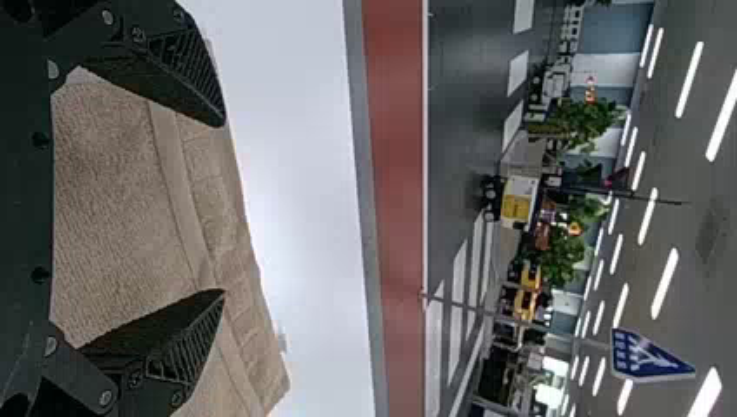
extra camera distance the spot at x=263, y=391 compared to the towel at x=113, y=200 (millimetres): 143
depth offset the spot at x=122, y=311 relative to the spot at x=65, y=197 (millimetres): 34
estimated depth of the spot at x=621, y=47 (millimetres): 11807
